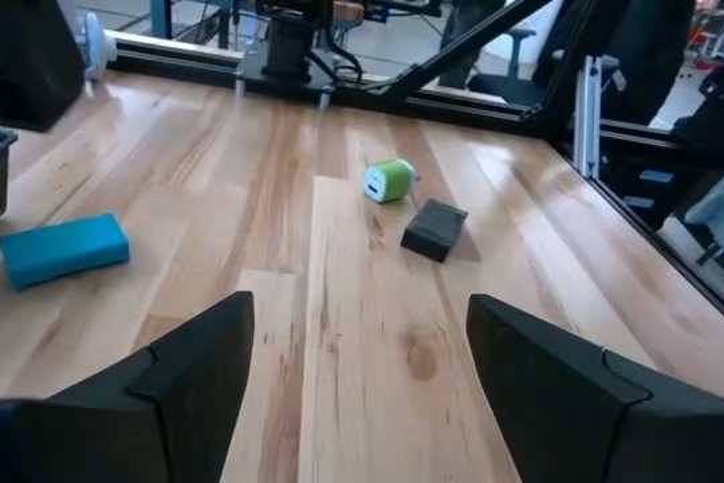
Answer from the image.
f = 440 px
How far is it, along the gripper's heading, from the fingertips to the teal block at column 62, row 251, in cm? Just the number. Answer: 13.2
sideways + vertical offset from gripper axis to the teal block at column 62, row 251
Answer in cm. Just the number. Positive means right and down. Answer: (-16.0, 3.2)
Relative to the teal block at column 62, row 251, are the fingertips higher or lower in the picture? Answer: lower
